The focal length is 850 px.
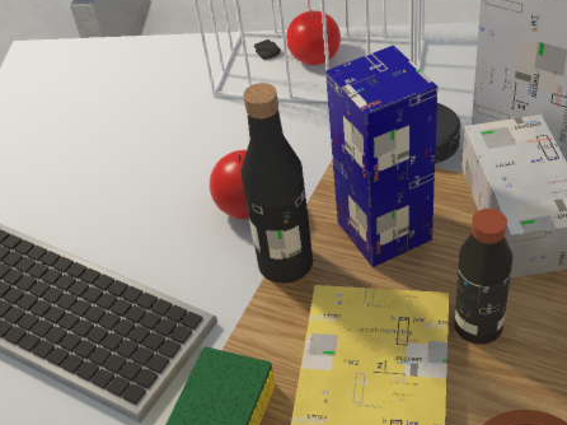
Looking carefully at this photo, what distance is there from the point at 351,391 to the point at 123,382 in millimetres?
217

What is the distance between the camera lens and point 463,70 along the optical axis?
112.6 centimetres

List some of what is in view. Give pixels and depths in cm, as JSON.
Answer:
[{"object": "keyboard", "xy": [70, 320], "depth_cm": 87.7}, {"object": "bottle", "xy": [483, 279], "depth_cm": 75.3}, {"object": "box", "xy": [383, 152], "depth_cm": 79.5}]

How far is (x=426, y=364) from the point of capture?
2.598 feet

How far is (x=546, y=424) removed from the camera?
2.314 feet

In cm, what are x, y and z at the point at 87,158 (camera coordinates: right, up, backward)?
(-24.6, 6.8, -107.7)

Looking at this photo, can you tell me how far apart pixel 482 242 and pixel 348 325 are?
168 mm

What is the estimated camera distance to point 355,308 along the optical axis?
2.775ft

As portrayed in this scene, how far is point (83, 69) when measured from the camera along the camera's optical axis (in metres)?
1.212

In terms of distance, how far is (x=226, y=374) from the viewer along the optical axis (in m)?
0.787

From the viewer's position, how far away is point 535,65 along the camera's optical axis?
91.4 cm

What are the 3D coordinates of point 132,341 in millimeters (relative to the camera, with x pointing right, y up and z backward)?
(-150, -128, -853)

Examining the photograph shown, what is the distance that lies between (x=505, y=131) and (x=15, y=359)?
0.570m

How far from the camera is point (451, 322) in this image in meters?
0.845
